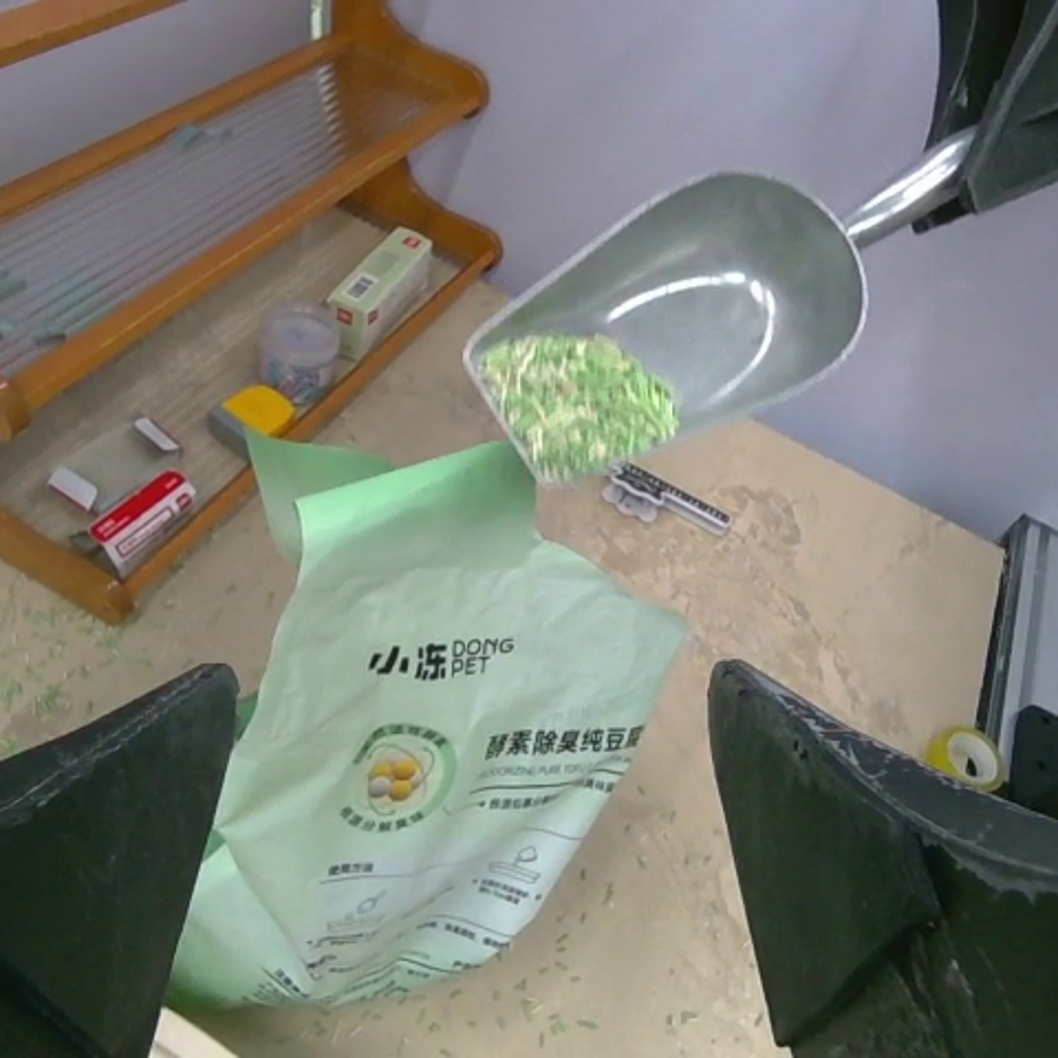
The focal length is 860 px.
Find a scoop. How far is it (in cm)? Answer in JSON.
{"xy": [724, 285], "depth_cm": 31.2}
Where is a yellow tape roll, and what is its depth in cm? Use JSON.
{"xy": [964, 754], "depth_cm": 58.0}
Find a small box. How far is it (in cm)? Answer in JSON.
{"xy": [386, 281], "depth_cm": 68.3}
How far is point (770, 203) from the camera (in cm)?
29.5
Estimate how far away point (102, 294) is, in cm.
48.3
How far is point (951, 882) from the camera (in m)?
0.069
